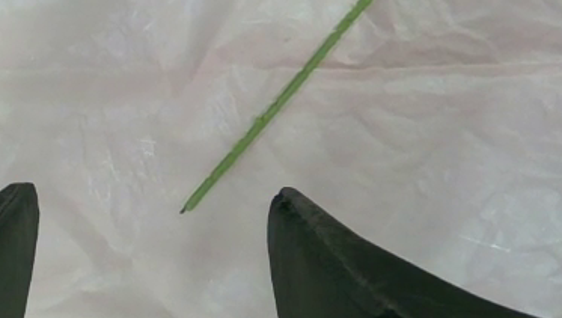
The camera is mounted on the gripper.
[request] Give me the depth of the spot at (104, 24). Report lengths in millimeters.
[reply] About 348 mm
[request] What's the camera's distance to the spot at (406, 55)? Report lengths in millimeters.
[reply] About 355 mm
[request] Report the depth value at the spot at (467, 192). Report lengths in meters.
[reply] About 0.348 m
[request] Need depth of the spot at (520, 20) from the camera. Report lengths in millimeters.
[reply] About 355 mm
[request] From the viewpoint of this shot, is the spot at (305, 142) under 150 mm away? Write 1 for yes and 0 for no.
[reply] 0
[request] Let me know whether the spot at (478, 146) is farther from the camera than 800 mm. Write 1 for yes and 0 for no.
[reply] 0
